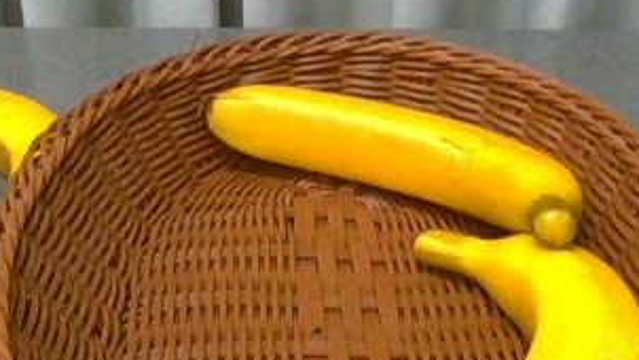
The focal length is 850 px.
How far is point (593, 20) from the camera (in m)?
0.654
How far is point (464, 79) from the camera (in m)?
0.411
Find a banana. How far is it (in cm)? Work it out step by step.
Location: (462, 166)
Edge pixels: (387, 186), (409, 109)
Size in the image = sqrt((409 - 387)^2 + (186 - 109)^2) = 80 px
Real size ≈ 3.7 cm
Distance from the camera = focal length * real size / size in the image = 850 * 3.7 / 80 = 39.3 cm
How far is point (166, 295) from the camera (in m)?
0.341
